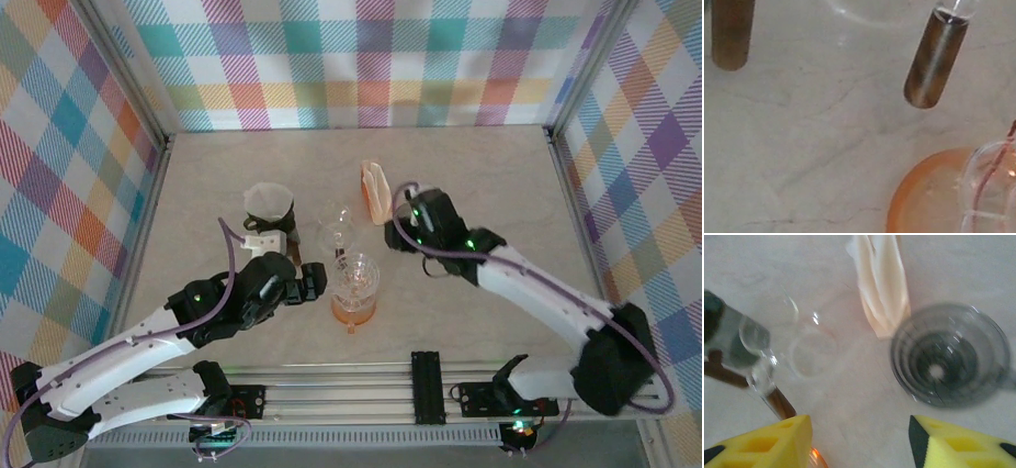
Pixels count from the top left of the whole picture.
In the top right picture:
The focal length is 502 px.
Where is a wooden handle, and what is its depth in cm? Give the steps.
Position in the image: (936, 56)
Edges: (915, 52), (952, 67)
Span in the image = √((952 − 915)² + (67 − 52)²) = 40 px
Actual span ≈ 2.1 cm
Depth = focal length × actual span ÷ span in the image = 502 × 2.1 ÷ 40 = 26.4 cm
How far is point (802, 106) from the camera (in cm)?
30.0
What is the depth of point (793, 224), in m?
0.278
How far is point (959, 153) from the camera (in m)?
0.324
